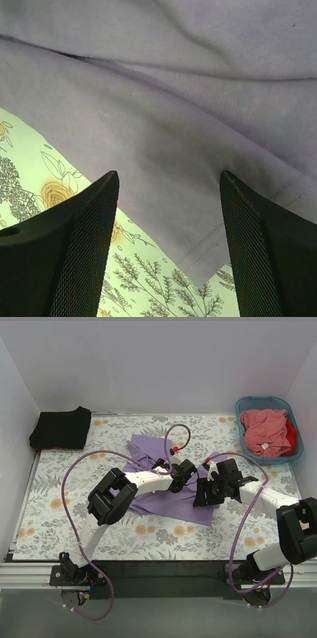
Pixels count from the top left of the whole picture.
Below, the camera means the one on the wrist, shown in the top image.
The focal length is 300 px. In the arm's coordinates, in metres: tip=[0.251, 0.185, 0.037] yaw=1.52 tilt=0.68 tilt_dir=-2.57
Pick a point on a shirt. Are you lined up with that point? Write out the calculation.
Shirt: pixel (209, 250)
Where the gripper would land if lowered straight down: (184, 162)
Offset right in the picture ≈ 0.015 m
Offset up in the picture ≈ -0.058 m
Picture right, in the arm's axes = (cos(yaw), sin(yaw)) = (cos(1.52), sin(1.52)) = (0.051, 0.999)
Picture up, in the arm's axes = (-sin(yaw), cos(yaw)) = (-0.999, 0.051)
Move = offset right × picture right + offset up × picture up = 0.015 × (0.051, 0.999) + (-0.058) × (-0.999, 0.051) = (0.059, 0.012) m
New position = tip + move = (0.251, 0.185) + (0.059, 0.012) = (0.310, 0.197) m
Length of the move = √(0.059² + 0.012²) = 0.060 m
Lined up (within 0.02 m)? 0.060 ≥ 0.02, so no
